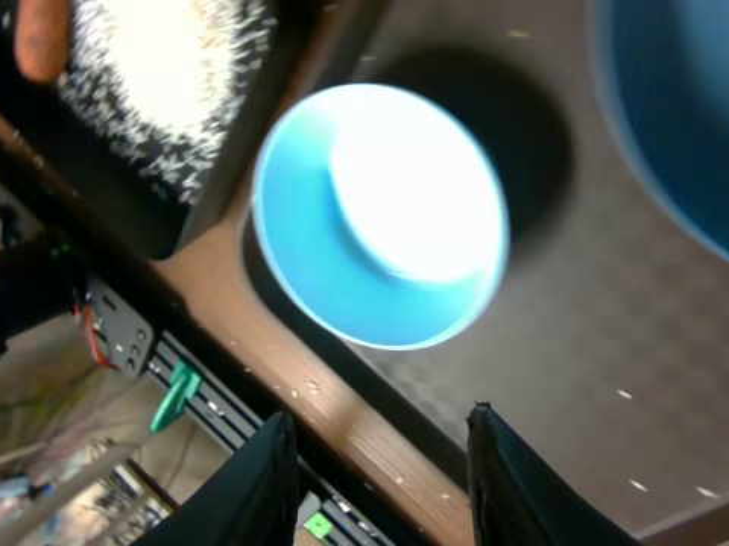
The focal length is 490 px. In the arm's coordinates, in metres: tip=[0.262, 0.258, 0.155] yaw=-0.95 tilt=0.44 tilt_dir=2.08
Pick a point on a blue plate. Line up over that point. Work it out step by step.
Blue plate: pixel (392, 311)
Spot straight below the gripper: (501, 258)
Offset right in the image ≈ -0.057 m
Offset up in the image ≈ -0.047 m
Image right, in the arm's axes = (cos(yaw), sin(yaw)) = (cos(-0.95), sin(-0.95)) = (0.582, -0.813)
Image up, in the arm's axes = (-sin(yaw), cos(yaw)) = (0.813, 0.582)
Move = offset right * image right + offset up * image up = -0.057 * (0.582, -0.813) + (-0.047) * (0.813, 0.582) = (-0.071, 0.019) m
New position = tip + move = (0.262, 0.258) + (-0.071, 0.019) = (0.191, 0.277) m
Distance to move = sqrt((-0.071)^2 + 0.019^2) = 0.073 m
Lined up to begin with (within 0.02 m)? 0.073 >= 0.02, so no
